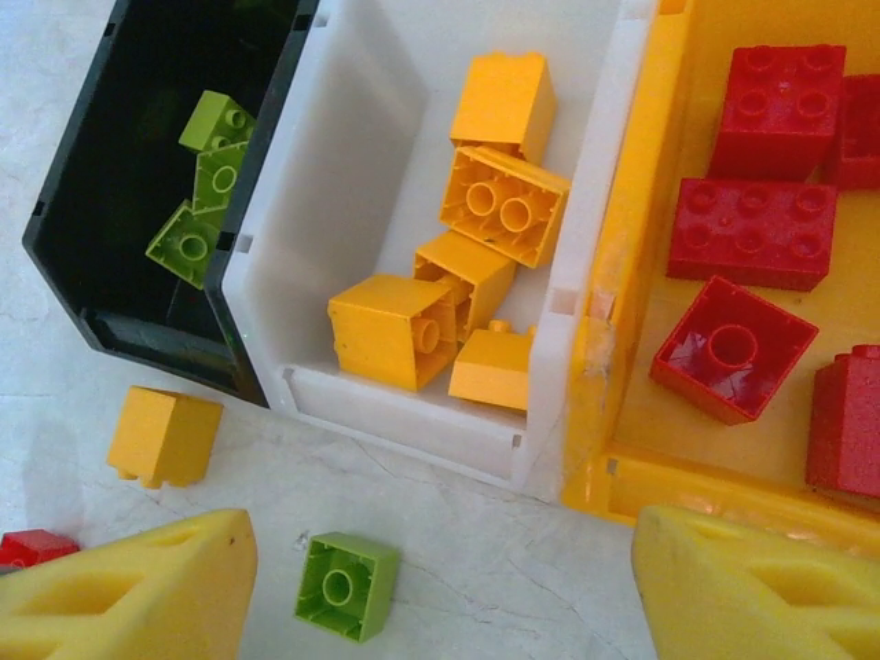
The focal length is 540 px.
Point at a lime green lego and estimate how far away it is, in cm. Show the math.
Location: (349, 574)
Opposite edges: (303, 577), (390, 597)
Size in pixels = sqrt((390 - 303)^2 + (597 - 577)^2) = 89 px
Actual size ≈ 3.5 cm
Depth = focal length * actual size / size in pixels = 540 * 3.5 / 89 = 21.2 cm
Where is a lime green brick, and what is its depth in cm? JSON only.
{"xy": [184, 244], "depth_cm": 27.1}
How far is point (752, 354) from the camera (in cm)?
15.4
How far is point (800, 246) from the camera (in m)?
0.175
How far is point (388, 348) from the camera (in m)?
0.200
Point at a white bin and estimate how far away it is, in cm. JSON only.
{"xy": [349, 189], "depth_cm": 22.4}
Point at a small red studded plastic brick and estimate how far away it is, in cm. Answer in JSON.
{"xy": [784, 88], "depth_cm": 16.9}
